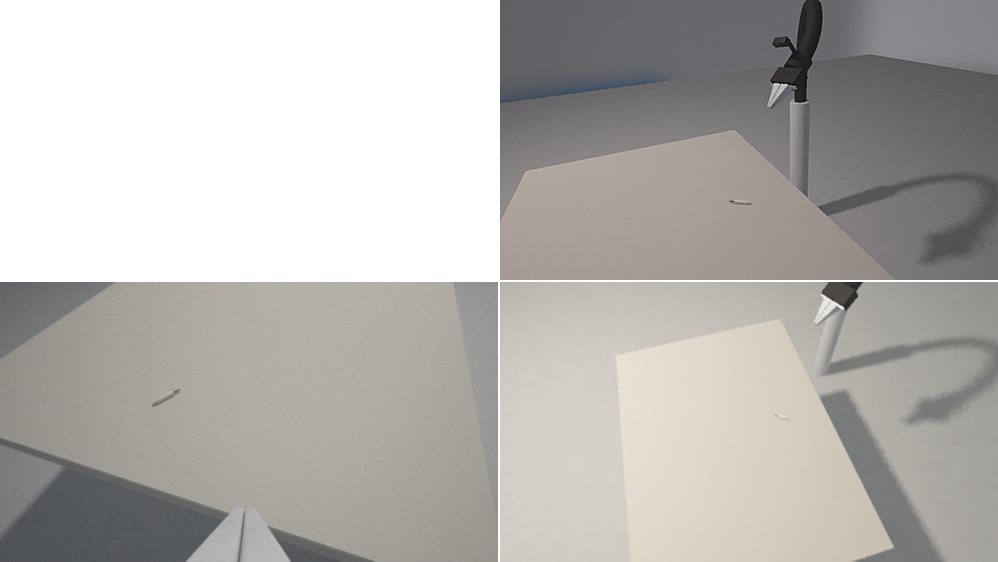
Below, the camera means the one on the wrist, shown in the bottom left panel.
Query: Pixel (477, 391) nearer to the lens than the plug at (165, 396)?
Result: No
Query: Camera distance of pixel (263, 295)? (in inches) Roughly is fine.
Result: Around 28 inches.
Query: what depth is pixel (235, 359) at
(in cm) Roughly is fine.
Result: It's roughly 53 centimetres from the lens.
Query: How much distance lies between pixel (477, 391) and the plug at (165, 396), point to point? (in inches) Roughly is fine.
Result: Close to 55 inches.
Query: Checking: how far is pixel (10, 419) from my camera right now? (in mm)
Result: 488 millimetres or so.
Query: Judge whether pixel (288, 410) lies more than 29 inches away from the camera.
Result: No
